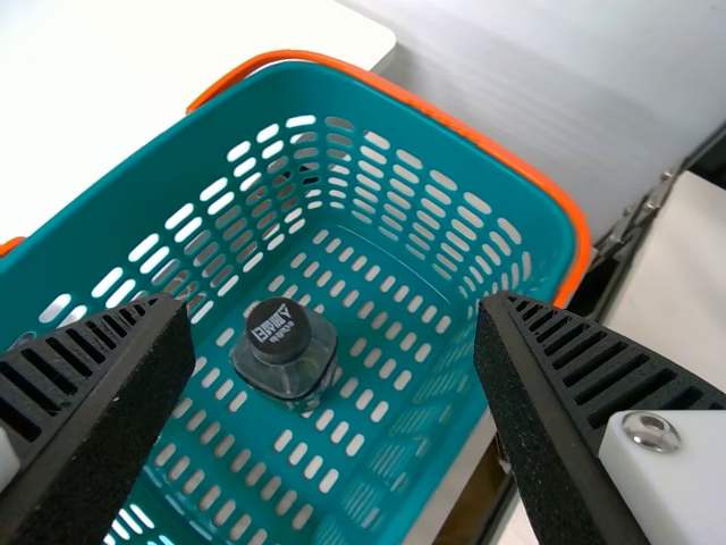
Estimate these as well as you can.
Q1. Checking: how far is pixel (285, 206) from my camera right now?
A1. 0.433 m

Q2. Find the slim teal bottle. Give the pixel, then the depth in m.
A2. not in view

